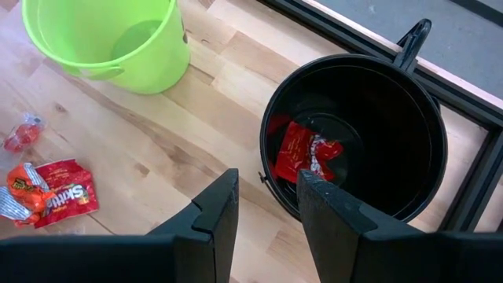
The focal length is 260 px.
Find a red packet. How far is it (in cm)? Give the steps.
Position in the image: (68, 179)
Edges: (54, 163), (67, 217)
Apparent size = sqrt((67 - 54)^2 + (217 - 163)^2) = 56 px
True size: about 7.1 cm
Distance from the camera = focal length * true size / apparent size = 260 * 7.1 / 56 = 33.0 cm
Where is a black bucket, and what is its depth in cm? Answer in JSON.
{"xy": [351, 95], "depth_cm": 26.9}
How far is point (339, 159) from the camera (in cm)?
30.6
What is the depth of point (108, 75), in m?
0.240
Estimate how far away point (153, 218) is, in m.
0.309
